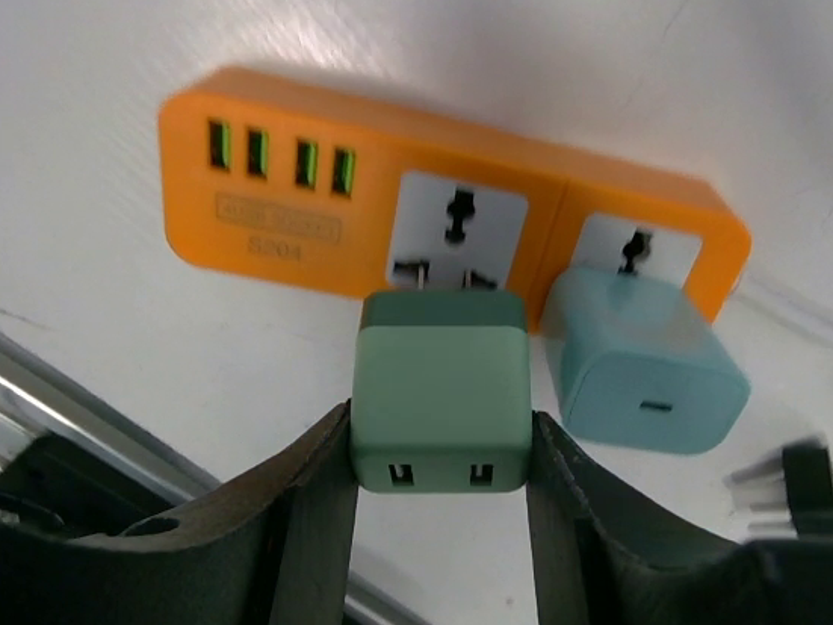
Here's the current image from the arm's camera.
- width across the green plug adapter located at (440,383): 4.0 centimeters
